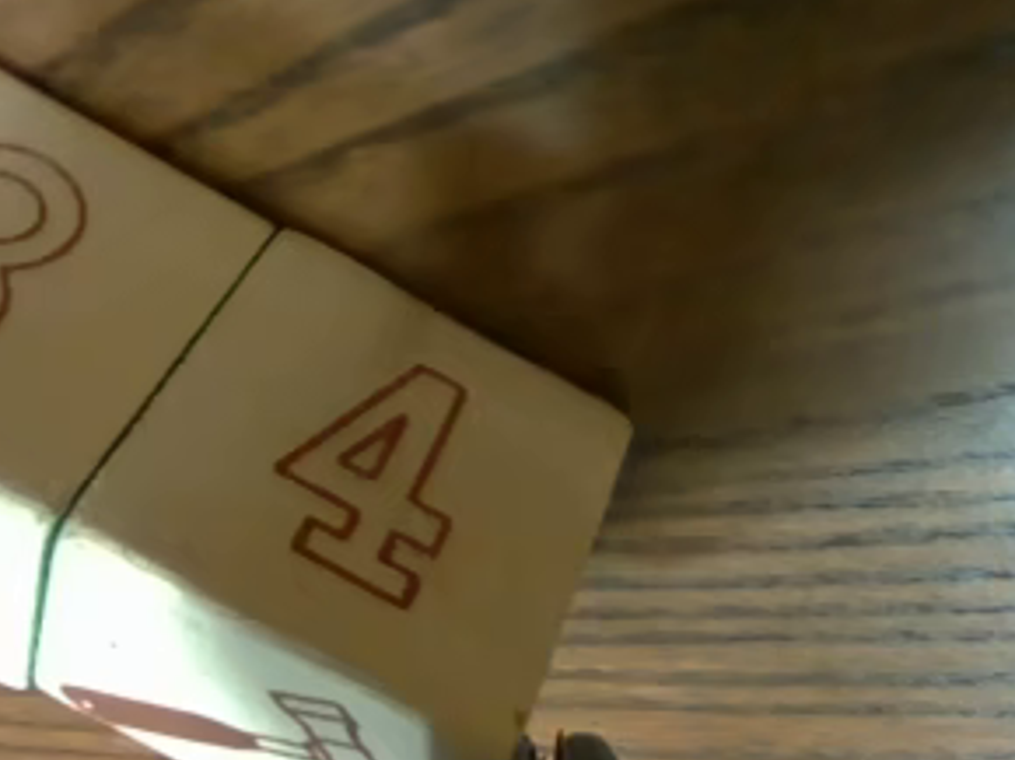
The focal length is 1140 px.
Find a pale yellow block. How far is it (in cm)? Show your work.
Location: (330, 527)
Endpoints: (128, 439), (548, 656)
Span in the image = sqrt((548 - 128)^2 + (656 - 439)^2) = 473 px
Real span: about 3.1 cm
Distance from the camera = focal length * real span / span in the image = 1140 * 3.1 / 473 = 7.5 cm
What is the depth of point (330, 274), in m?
0.084
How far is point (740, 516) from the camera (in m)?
0.093
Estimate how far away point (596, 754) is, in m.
0.086
